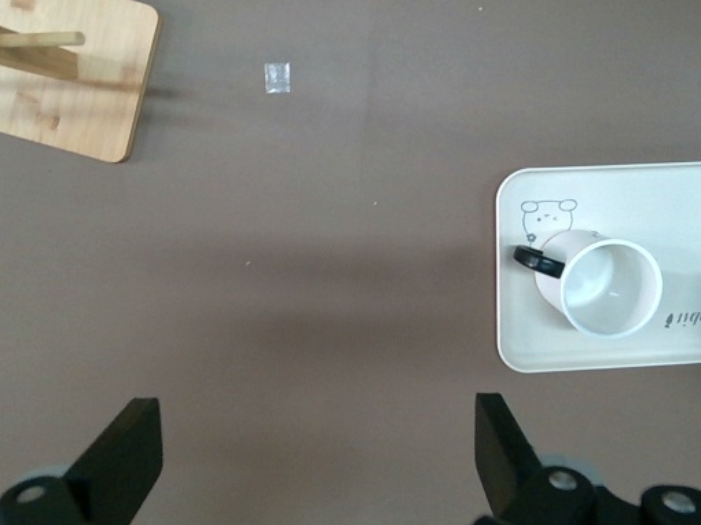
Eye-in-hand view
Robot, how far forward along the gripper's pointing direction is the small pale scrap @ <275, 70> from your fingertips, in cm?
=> 38.8 cm
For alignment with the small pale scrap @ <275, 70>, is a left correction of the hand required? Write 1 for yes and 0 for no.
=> 1
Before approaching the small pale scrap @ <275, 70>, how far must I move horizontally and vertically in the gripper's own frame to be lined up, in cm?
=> left 7.0 cm, up 16.6 cm
